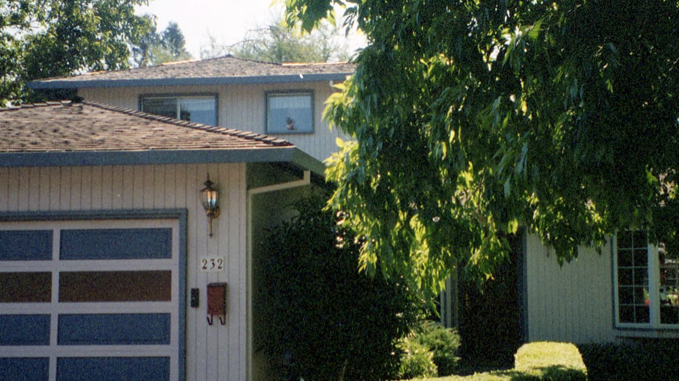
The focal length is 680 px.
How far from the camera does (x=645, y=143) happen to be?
4.16 m

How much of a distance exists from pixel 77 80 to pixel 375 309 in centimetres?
1188

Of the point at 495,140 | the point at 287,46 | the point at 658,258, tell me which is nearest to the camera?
the point at 495,140

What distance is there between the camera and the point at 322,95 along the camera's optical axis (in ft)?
54.7

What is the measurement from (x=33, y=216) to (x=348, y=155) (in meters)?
3.88

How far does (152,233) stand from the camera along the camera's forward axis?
7792 millimetres

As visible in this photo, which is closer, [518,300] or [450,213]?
[450,213]

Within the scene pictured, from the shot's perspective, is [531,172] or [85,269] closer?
[531,172]

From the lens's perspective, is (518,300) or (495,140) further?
(518,300)

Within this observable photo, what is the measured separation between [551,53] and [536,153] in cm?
88

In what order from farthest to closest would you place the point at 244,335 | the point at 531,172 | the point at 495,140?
the point at 244,335, the point at 495,140, the point at 531,172

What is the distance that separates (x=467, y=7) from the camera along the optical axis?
215 inches

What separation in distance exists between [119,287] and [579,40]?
557cm

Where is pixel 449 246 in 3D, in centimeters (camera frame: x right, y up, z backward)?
(100, -51, -616)

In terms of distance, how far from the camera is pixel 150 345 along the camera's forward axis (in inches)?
299

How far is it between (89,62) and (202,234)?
2158 centimetres

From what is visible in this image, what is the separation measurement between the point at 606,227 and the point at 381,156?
2495mm

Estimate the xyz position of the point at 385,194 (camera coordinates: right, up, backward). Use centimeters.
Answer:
(39, -3, -577)

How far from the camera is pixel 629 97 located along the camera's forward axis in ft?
14.1

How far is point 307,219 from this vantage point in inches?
332

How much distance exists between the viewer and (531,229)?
6.08 meters

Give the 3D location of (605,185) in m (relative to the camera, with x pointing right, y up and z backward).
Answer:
(1.67, 0.03, -4.19)

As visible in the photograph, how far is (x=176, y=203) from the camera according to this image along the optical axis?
7.73 metres
